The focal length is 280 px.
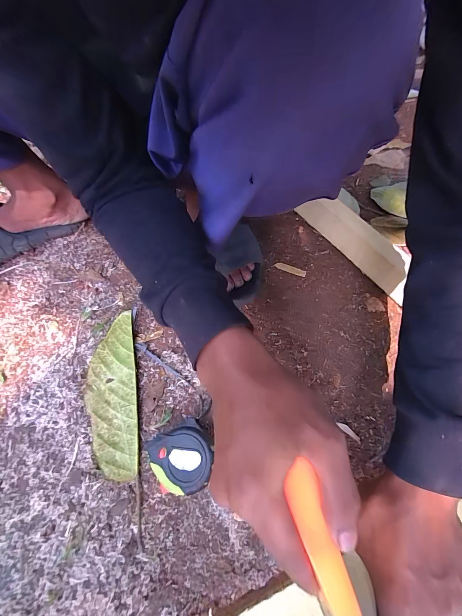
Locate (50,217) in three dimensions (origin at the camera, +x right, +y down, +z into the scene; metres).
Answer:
(-0.337, -0.169, 0.521)

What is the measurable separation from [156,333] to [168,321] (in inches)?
9.26

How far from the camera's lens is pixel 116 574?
1.077 feet

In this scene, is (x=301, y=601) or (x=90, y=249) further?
(x=90, y=249)

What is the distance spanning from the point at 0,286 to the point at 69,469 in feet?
1.153

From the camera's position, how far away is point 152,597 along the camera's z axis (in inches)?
12.56

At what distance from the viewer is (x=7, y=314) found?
487mm

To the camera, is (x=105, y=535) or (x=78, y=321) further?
(x=78, y=321)

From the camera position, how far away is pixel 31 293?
1.653 ft

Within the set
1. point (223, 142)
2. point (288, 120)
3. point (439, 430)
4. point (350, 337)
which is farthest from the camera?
point (350, 337)

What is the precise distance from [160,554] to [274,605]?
16.8cm

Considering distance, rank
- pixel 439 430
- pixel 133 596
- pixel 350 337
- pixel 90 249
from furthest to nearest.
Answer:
pixel 90 249 → pixel 350 337 → pixel 133 596 → pixel 439 430

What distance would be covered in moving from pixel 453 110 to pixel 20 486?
591 millimetres

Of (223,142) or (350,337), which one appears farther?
(350,337)

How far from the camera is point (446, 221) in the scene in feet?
0.750

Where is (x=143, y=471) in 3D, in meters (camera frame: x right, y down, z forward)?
(-0.119, 0.221, 0.378)

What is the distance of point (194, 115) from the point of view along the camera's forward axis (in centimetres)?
21.1

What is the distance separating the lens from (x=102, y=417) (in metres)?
0.400

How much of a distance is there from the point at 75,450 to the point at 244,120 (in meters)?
0.442

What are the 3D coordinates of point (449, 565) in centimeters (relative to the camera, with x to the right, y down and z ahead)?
(17.2, 20.3, 22.0)

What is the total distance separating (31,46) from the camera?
0.606ft

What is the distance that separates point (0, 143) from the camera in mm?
396

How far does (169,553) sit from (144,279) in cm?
33.1
